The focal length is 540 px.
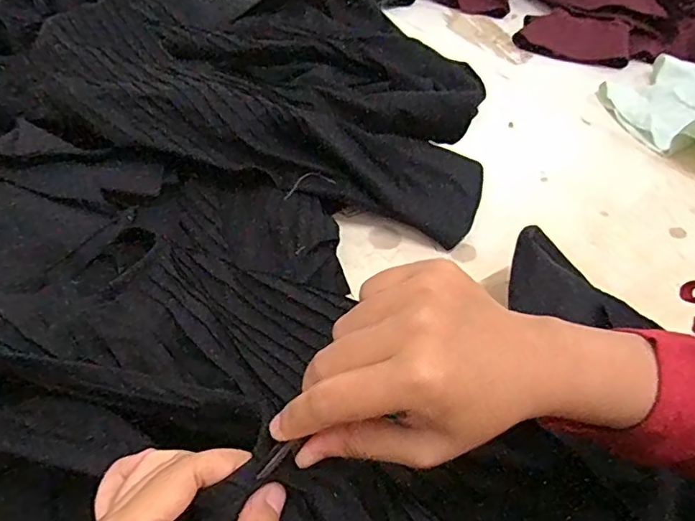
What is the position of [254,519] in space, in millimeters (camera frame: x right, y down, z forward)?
(-38, 106, 217)

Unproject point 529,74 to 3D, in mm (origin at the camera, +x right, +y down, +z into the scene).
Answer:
(284, -289, 843)

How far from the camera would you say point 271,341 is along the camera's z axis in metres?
0.428

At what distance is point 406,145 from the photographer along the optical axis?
61.0 centimetres

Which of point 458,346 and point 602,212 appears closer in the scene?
point 458,346

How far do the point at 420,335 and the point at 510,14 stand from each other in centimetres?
96.8

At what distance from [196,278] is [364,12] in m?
0.574

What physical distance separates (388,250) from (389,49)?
0.346m

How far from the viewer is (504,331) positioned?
0.226 m

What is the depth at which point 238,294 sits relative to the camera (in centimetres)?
45.1

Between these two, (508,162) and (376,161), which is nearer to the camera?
(376,161)

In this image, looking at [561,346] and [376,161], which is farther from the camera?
[376,161]

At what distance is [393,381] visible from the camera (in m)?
0.194

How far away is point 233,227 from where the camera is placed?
0.546m

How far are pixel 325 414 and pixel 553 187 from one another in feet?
1.746

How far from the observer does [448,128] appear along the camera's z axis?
62.9 centimetres

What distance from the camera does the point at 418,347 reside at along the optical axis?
0.636ft

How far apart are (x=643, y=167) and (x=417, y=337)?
0.607 m

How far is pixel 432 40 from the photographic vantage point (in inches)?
37.32

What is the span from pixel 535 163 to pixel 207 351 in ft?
1.583

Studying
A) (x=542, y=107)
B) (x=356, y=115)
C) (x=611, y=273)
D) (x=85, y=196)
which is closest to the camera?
(x=85, y=196)

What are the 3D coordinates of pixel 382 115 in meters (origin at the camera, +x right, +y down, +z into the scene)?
(0.041, -0.165, 0.621)

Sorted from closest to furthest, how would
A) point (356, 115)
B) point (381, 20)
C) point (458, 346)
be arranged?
point (458, 346), point (356, 115), point (381, 20)
